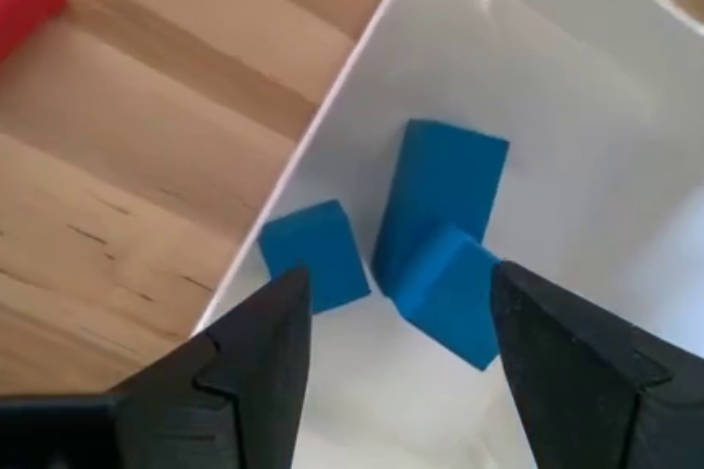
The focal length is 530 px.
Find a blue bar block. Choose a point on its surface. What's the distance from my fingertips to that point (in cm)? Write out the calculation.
Where the fingertips would meet: at (409, 284), depth ≈ 10.9 cm
Blue bar block: at (305, 240), depth ≈ 17.7 cm
Forward = object depth − fingertip depth = 17.7 − 10.9 = 6.8 cm
Right of the fingertips ≈ -2.8 cm
Down from the fingertips ≈ -0.3 cm
Straight-line distance = √(forward² + right² + down²) = √(6.8² + (-2.8)² + (-0.3)²) = 7.4 cm
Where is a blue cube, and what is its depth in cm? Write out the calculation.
Position in the image: (442, 298)
Edge pixels: (432, 338), (489, 255)
Apparent size = √((489 − 432)² + (338 − 255)²) = 101 px
Actual size ≈ 3.3 cm
Distance = focal length × actual size / apparent size = 530 × 3.3 / 101 = 17.3 cm
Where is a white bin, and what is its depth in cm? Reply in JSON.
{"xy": [685, 178], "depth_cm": 21.3}
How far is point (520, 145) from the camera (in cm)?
21.4
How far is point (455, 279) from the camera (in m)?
0.172
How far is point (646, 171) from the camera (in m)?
0.224
